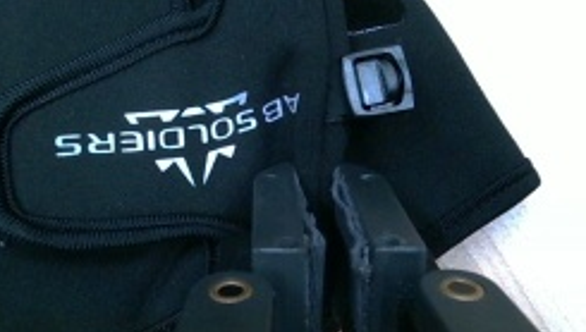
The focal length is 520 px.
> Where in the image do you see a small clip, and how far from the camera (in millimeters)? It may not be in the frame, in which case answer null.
(371, 82), 96 mm
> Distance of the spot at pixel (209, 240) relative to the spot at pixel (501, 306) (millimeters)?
49 mm
